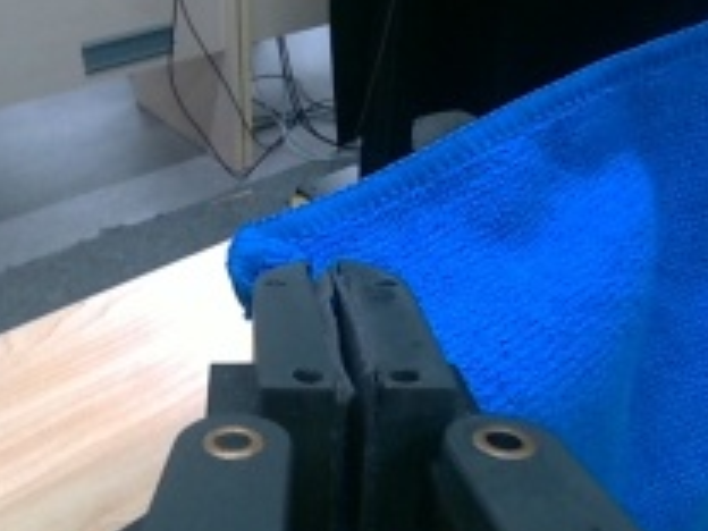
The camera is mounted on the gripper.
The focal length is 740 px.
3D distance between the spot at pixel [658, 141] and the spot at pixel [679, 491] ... 8.0 centimetres.
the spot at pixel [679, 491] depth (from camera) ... 17.9 centimetres.
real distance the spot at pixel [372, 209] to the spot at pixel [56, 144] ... 200.1 centimetres.
